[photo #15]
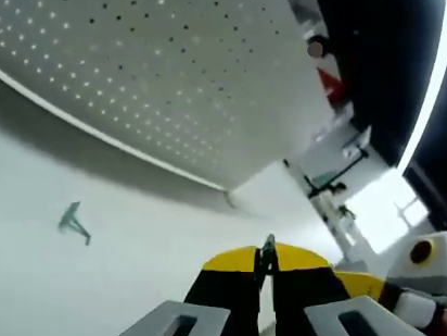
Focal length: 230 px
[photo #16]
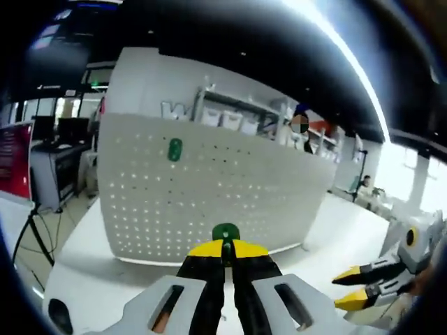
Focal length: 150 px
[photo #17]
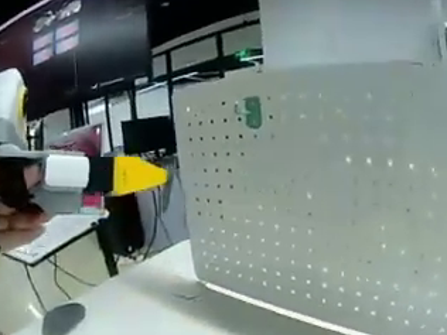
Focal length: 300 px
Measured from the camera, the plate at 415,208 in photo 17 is 284 mm away.
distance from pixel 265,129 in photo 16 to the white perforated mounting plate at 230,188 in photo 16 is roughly 3048 mm
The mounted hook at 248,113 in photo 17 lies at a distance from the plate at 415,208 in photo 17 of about 247 mm.
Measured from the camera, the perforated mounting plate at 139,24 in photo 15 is 237 mm away.
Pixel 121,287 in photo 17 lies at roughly 577 mm from the camera.
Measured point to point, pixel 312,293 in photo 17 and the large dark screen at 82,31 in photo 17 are 764 mm apart.
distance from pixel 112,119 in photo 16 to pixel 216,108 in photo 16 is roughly 2598 mm
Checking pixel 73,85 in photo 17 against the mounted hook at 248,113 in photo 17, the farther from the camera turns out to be pixel 73,85 in photo 17.
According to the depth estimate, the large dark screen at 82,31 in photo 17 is 642 mm from the camera.
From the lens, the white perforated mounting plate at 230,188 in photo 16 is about 330 mm away.
